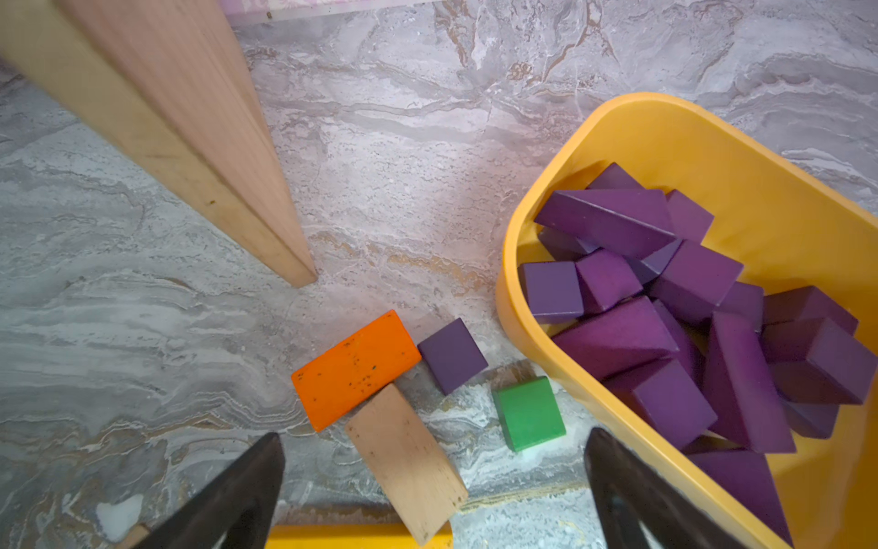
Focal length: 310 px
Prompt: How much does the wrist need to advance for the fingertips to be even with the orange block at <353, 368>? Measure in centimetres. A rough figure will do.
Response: Roughly 5 cm ahead of the tips.

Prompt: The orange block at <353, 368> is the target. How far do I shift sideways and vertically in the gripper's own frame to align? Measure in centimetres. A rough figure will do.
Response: It's 4 cm left and 2 cm down in the gripper's frame.

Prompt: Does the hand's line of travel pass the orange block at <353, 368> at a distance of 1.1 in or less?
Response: no

